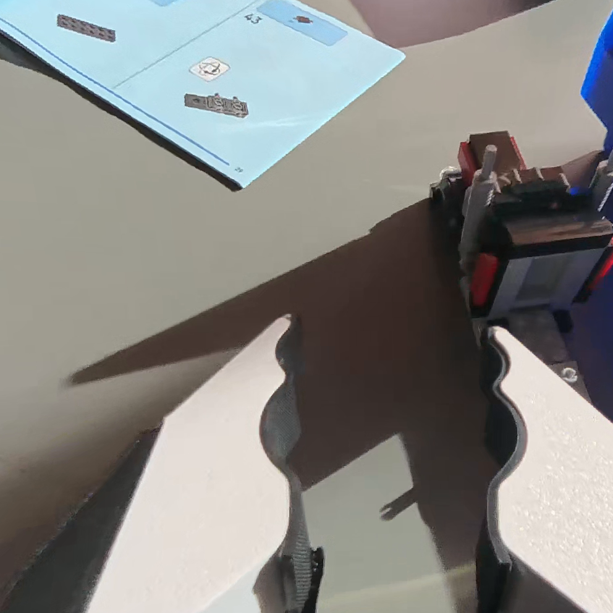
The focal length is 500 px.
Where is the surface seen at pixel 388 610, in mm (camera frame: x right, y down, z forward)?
(25, 93, 137)

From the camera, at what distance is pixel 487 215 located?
0.509 feet

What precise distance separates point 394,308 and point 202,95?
157 millimetres

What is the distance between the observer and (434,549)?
14.5 centimetres

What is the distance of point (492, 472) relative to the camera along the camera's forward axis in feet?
0.51

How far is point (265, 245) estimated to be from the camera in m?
0.22

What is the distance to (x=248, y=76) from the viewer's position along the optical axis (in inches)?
11.32

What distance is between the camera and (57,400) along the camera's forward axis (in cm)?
19.4

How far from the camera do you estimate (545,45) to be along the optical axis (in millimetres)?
285

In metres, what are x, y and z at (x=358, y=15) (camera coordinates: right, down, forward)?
(0.035, -0.164, 0.313)

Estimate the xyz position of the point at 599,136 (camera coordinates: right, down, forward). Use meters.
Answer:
(0.148, -0.084, 0.240)

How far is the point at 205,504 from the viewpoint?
0.08 meters

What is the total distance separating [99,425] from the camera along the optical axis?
0.19m
